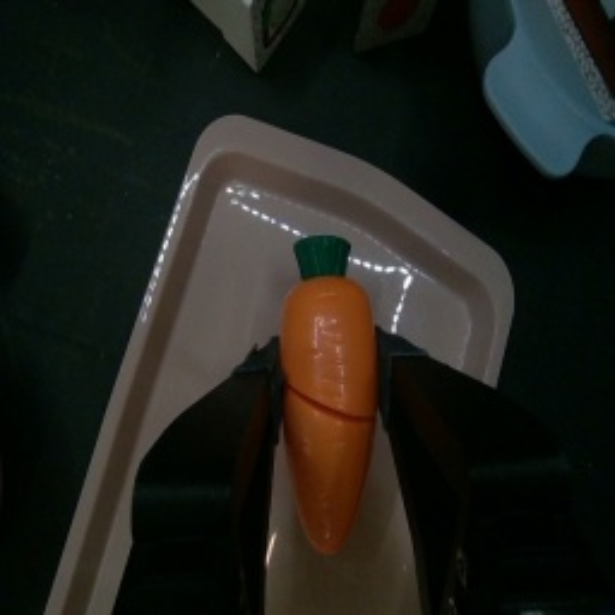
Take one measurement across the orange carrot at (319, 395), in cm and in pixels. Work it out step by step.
Real size ≈ 3.0 cm
Opposite edges: (285, 397), (376, 392)
Size in pixels = sqrt((376 - 285)^2 + (397 - 392)^2) = 91 px
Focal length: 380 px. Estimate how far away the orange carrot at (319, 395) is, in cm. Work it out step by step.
Distance = focal length * real size / size in pixels = 380 * 3.0 / 91 = 12.5 cm
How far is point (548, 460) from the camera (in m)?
0.072
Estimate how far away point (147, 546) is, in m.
0.070
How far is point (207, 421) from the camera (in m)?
0.087
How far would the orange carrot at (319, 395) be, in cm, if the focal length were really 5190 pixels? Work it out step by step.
Distance = focal length * real size / size in pixels = 5190 * 3.0 / 91 = 171.1 cm
